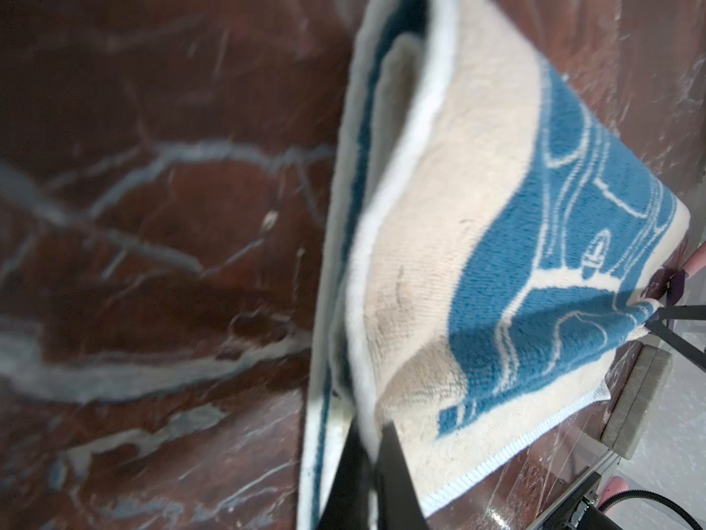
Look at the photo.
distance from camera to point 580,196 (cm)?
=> approx. 15.1 centimetres
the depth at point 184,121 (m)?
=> approx. 0.070 metres
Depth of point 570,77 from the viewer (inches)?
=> approx. 5.7 inches
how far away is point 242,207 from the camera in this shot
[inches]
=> approx. 3.2 inches
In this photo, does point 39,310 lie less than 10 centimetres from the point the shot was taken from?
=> yes
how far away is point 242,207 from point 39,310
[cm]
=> approx. 4.5 centimetres
